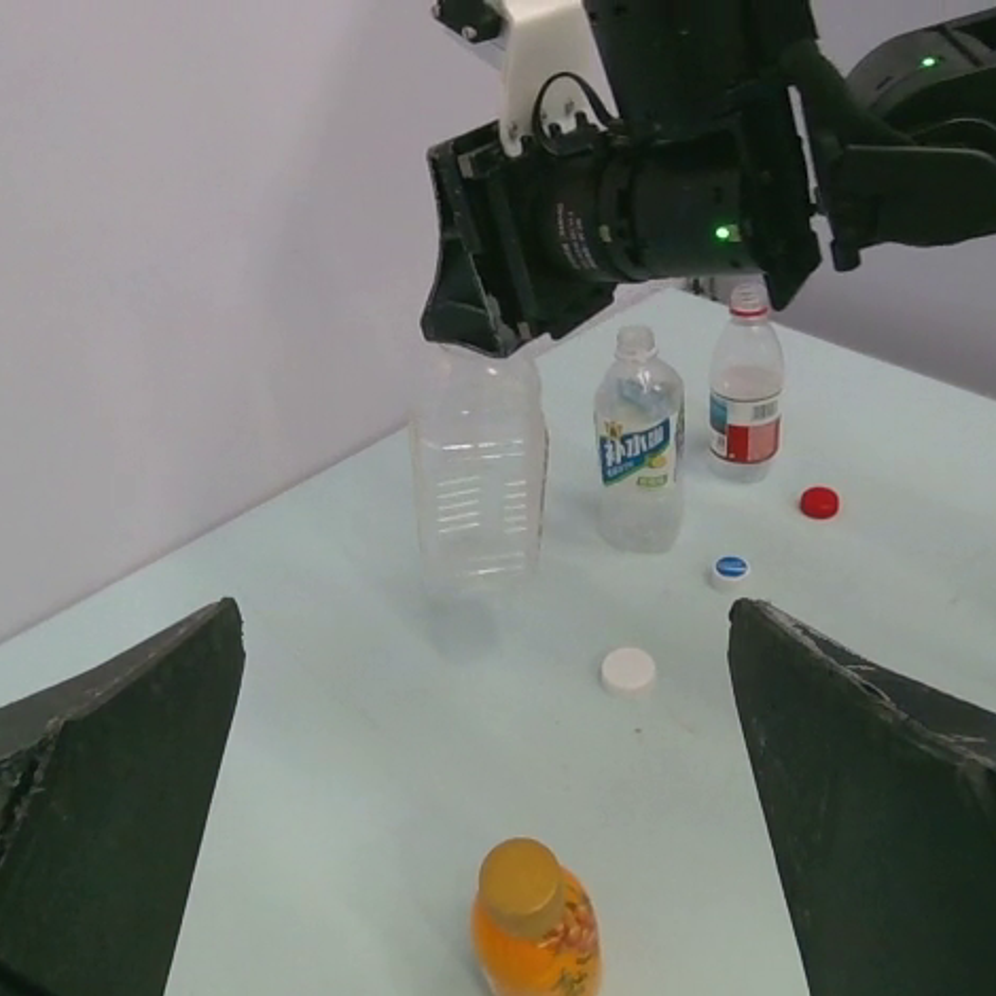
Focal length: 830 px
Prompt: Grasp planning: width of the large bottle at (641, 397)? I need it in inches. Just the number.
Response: 2.6

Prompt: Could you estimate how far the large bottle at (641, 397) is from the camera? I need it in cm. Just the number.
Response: 62.4

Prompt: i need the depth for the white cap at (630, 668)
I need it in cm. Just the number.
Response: 61.6

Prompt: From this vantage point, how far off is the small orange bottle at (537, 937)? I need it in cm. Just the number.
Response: 38.7

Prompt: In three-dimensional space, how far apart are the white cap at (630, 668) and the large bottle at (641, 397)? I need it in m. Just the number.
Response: 0.203

